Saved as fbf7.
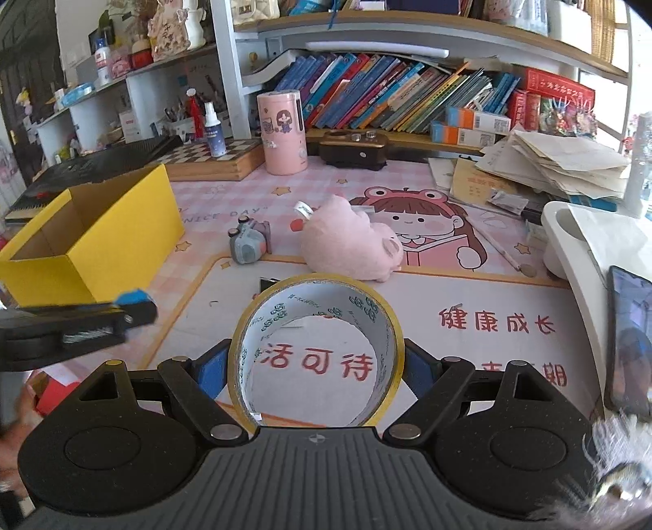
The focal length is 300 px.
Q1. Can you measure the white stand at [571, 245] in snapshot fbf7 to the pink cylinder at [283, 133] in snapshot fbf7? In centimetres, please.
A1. 48.7 cm

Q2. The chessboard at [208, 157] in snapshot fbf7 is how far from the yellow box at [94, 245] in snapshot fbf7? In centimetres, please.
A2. 38.6 cm

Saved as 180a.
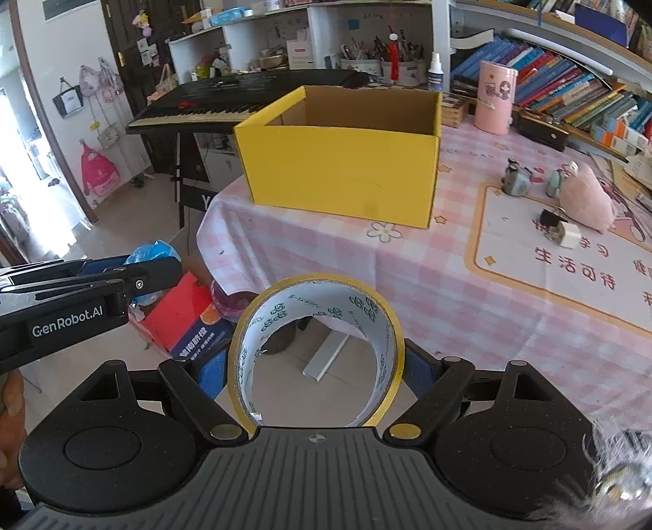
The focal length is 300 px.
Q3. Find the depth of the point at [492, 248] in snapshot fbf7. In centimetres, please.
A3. 35.2 cm

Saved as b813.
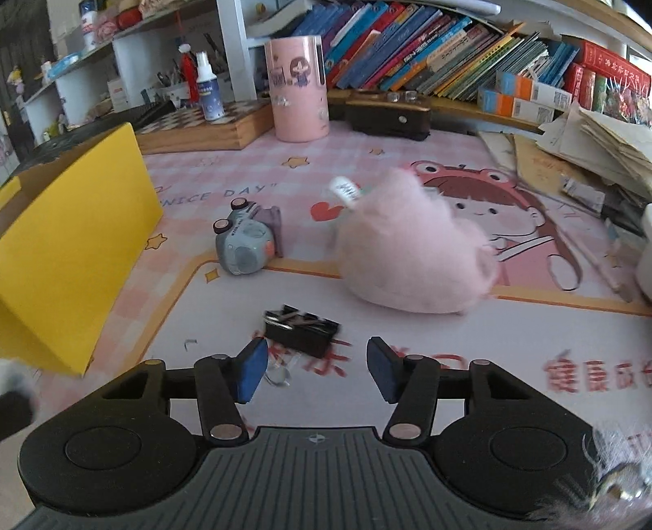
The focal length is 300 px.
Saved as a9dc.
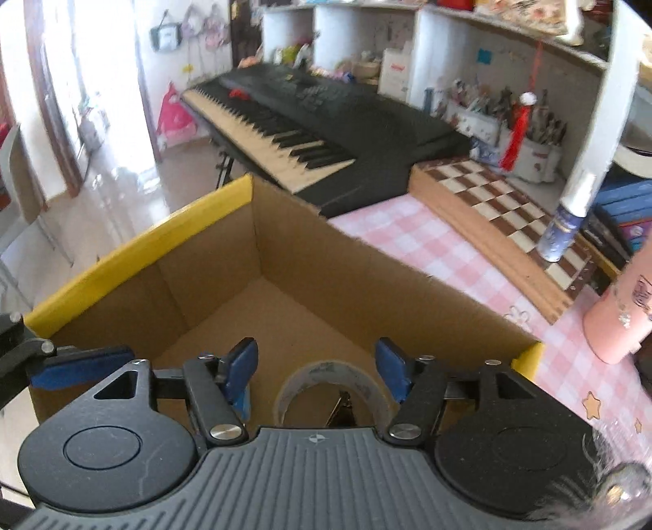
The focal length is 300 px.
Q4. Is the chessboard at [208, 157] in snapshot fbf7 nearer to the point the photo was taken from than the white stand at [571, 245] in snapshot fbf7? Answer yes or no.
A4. no

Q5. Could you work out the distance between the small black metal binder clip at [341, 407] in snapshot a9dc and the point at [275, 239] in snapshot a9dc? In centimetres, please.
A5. 14.6 cm

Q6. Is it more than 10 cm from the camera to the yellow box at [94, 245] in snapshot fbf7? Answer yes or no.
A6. yes

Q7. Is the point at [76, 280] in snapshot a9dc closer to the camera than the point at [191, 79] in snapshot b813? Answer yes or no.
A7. yes

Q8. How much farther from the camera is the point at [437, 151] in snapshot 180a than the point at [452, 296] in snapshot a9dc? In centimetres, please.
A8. 11.2 cm

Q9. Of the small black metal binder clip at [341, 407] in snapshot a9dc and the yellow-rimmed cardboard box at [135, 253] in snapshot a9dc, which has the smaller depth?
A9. the yellow-rimmed cardboard box

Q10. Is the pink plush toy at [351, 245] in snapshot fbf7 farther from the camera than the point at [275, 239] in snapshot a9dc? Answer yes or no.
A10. yes

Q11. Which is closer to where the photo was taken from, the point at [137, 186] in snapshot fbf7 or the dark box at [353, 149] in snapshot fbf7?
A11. the point at [137, 186] in snapshot fbf7

